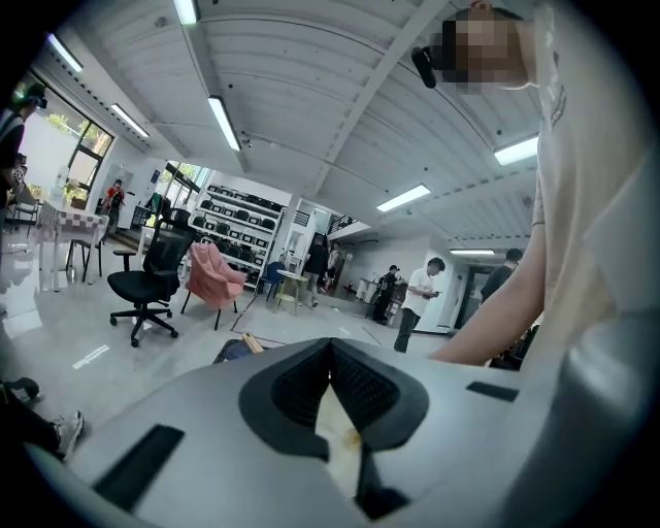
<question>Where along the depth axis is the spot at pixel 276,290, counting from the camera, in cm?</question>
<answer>339.7</answer>
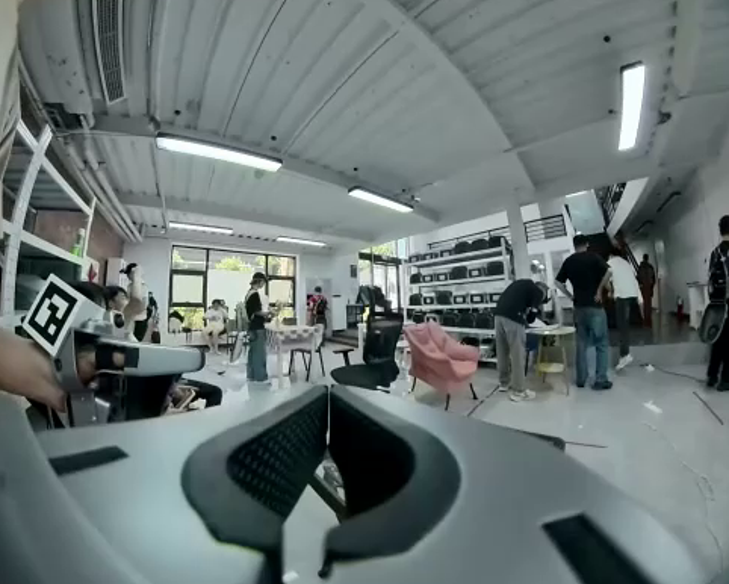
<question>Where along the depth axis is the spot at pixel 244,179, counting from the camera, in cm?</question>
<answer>273.4</answer>
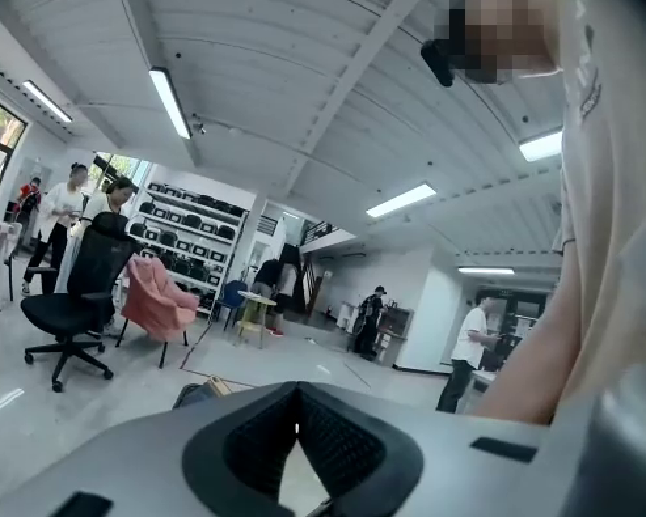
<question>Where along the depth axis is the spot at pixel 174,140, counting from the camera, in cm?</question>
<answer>269.8</answer>
